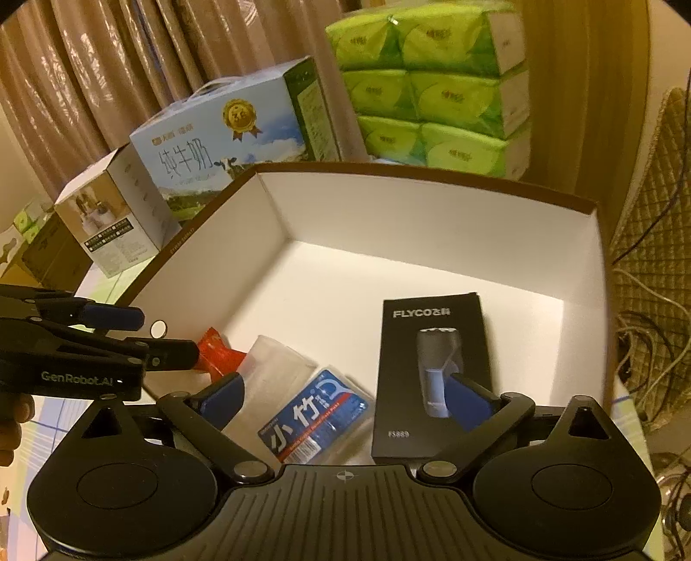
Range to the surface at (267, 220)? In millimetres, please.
Roughly 371 mm from the viewpoint.
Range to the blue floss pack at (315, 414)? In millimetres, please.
Roughly 223 mm from the viewpoint.
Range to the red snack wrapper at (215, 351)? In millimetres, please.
Roughly 286 mm from the viewpoint.
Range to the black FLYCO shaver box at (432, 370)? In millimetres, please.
Roughly 210 mm from the viewpoint.
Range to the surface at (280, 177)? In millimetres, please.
Roughly 325 mm from the viewpoint.
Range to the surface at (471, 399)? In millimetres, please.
Roughly 104 mm from the viewpoint.
